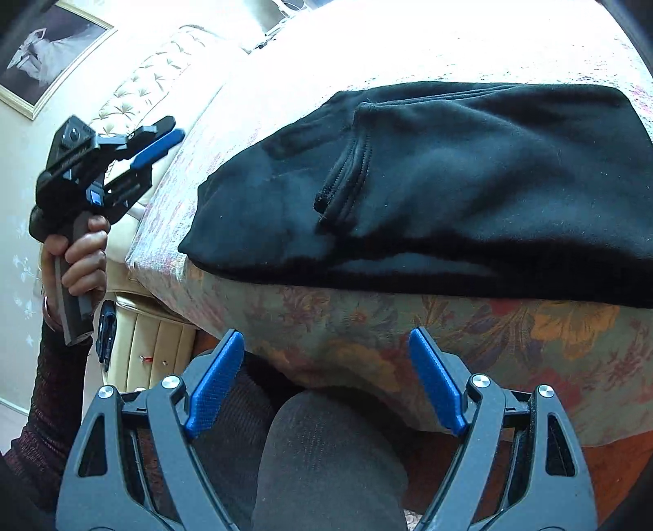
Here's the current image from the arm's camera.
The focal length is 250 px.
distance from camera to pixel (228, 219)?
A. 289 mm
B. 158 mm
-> A
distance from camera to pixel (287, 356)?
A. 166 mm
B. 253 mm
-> B
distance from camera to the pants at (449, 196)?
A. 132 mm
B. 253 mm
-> A
